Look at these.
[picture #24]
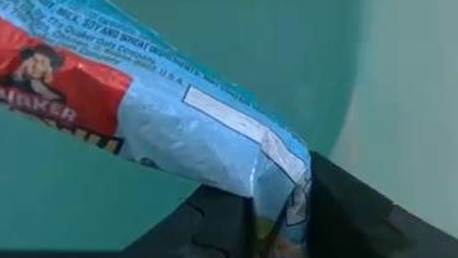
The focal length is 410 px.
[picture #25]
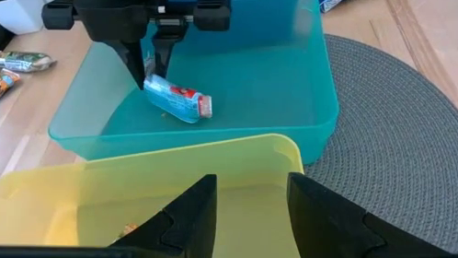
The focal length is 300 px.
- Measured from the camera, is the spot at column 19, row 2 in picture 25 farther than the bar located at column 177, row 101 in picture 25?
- Yep.
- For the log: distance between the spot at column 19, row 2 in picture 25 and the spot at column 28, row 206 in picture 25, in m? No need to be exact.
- 0.40 m.
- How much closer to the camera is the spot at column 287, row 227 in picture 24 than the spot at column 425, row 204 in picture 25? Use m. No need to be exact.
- 0.15 m.
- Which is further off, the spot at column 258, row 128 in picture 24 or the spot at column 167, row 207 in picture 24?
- The spot at column 167, row 207 in picture 24.
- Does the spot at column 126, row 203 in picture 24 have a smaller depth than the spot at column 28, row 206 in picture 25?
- Yep.
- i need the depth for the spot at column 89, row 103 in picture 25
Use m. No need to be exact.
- 0.33 m.
